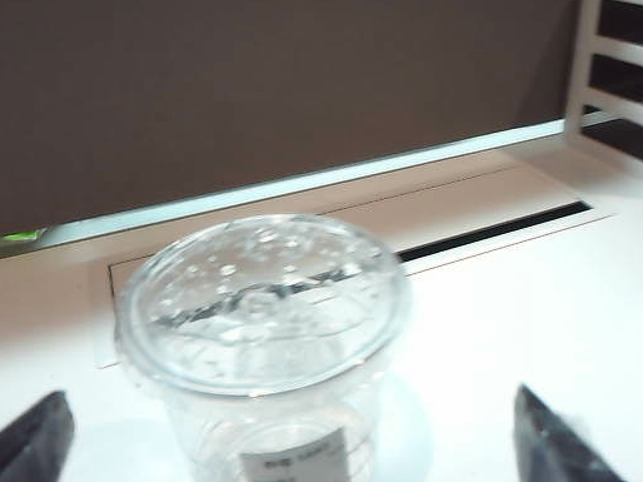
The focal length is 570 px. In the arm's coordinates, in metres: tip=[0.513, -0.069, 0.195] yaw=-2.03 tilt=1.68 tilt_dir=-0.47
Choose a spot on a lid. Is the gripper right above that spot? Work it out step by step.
Lid: pixel (265, 303)
Going straight down, the gripper lands: below the image
Error right in the image ≈ -0.019 m
Error up in the image ≈ 0.079 m
Image right, in the arm's axes = (cos(yaw), sin(yaw)) = (cos(-2.03), sin(-2.03)) = (-0.443, -0.896)
Image up, in the arm's axes = (-sin(yaw), cos(yaw)) = (0.896, -0.443)
Move = error right × image right + error up × image up = -0.019 × (-0.443, -0.896) + 0.079 × (0.896, -0.443) = (0.079, -0.018) m
New position = tip + move = (0.513, -0.069) + (0.079, -0.018) = (0.592, -0.087) m
Length of the move = √(0.079² + (-0.018)²) = 0.081 m
Lined up (within 0.02 m)? 0.081 ≥ 0.02, so no
